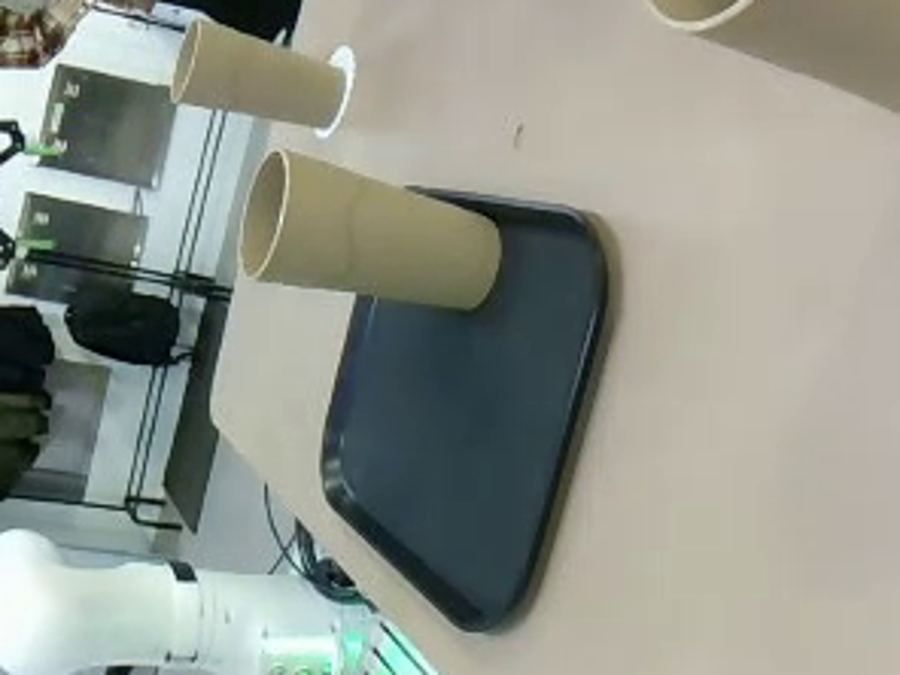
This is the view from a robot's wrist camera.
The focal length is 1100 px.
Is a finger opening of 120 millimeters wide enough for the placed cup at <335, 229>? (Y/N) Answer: Y
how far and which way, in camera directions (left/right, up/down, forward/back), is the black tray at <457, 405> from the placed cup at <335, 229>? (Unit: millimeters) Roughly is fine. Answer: 82 to the right, 105 down, 85 forward
